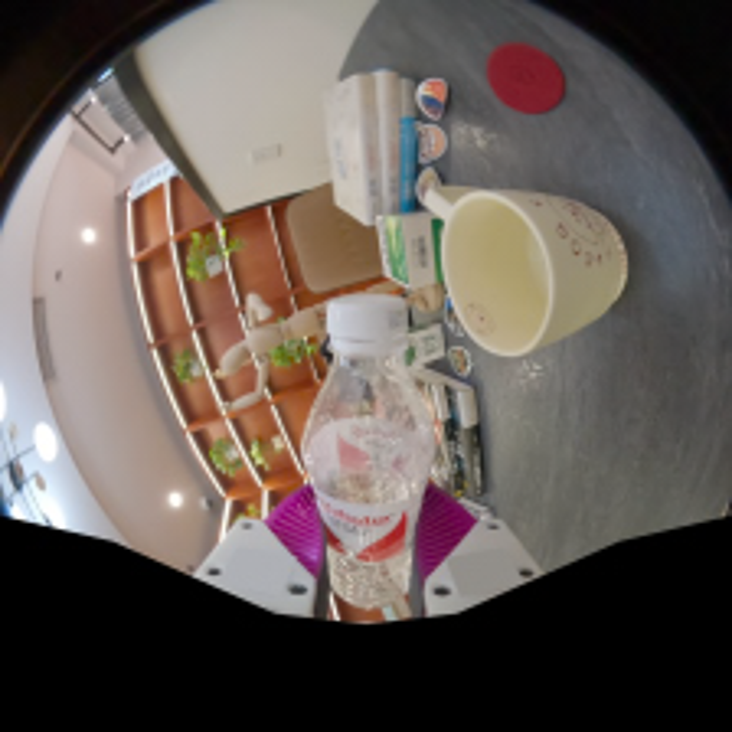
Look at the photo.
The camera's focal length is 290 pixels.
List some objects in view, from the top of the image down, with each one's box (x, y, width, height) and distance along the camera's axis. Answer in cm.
1. book: [324, 75, 58, 150]; 41.1 cm
2. small round badge: [415, 124, 33, 39]; 25.7 cm
3. small round badge: [415, 167, 26, 39]; 30.2 cm
4. brown chair: [288, 183, 94, 111]; 92.5 cm
5. cream mug: [425, 186, 202, 170]; 17.2 cm
6. green white box: [376, 212, 68, 79]; 29.2 cm
7. green potted plant: [186, 229, 59, 52]; 186.1 cm
8. wooden shelf: [131, 239, 39, 22]; 173.9 cm
9. green white box: [405, 324, 39, 42]; 42.6 cm
10. green potted plant: [268, 340, 49, 26]; 227.3 cm
11. small round badge: [448, 346, 26, 33]; 40.7 cm
12. green potted plant: [170, 350, 33, 32]; 204.2 cm
13. green potted plant: [248, 435, 36, 36]; 243.7 cm
14. green potted plant: [209, 438, 33, 39]; 229.1 cm

